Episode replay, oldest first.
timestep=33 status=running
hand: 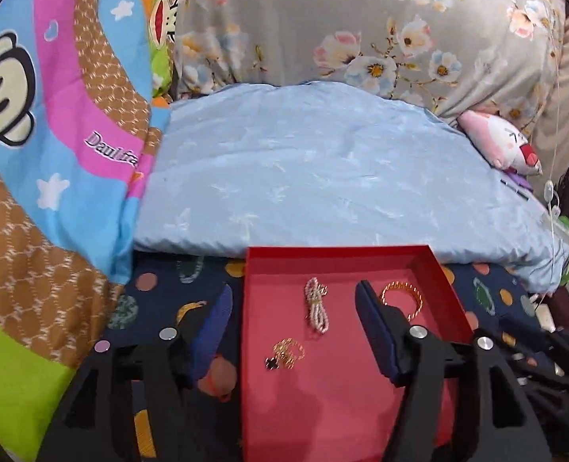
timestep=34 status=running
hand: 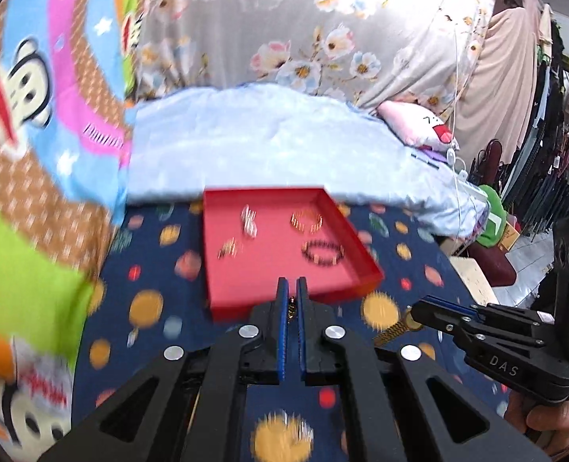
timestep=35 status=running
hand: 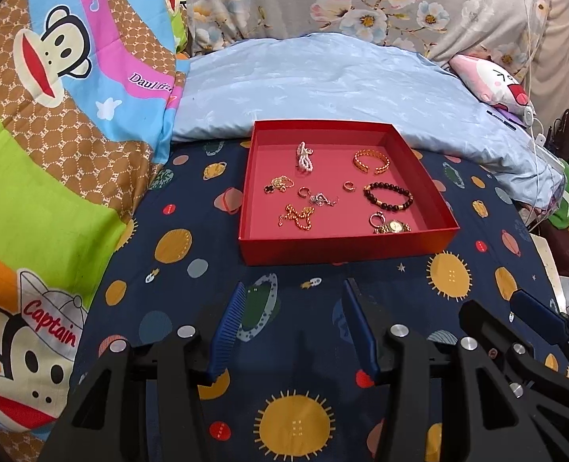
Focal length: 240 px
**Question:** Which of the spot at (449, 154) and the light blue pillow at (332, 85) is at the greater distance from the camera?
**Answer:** The light blue pillow at (332, 85).

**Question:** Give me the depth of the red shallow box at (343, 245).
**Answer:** ~23.3cm.

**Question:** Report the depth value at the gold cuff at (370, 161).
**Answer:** ~37.3cm.

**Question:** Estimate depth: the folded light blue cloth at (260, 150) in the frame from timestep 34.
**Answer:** ~60.1cm.

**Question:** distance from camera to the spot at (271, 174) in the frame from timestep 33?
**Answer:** ~40.1cm.

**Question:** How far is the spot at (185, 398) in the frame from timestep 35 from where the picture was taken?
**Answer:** ~5.0cm.

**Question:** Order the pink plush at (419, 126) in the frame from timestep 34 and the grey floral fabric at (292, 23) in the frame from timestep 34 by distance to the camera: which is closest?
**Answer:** The grey floral fabric.

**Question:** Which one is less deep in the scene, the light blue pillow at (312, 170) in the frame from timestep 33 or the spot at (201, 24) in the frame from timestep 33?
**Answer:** The light blue pillow at (312, 170) in the frame from timestep 33.

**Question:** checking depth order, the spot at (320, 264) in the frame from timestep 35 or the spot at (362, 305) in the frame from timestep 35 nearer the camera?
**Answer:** The spot at (362, 305) in the frame from timestep 35.

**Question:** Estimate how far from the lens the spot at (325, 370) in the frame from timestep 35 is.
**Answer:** ~19.1cm.

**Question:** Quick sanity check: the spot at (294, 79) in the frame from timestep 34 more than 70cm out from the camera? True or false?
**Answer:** True.

